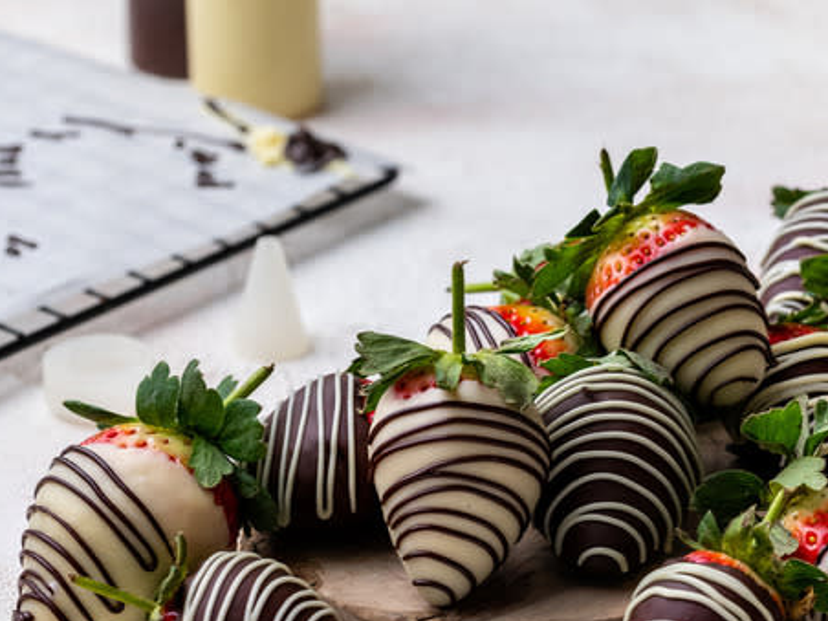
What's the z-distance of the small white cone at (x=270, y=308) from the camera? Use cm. ~69.0 cm
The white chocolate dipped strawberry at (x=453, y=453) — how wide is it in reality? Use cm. ~3.5 cm
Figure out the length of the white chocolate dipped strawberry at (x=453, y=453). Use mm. ~66 mm
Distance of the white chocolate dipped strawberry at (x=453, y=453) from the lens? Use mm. ~530 mm
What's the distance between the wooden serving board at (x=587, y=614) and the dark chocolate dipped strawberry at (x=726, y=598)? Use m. ~0.038 m
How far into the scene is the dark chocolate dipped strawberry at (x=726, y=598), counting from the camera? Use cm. ~52.1 cm
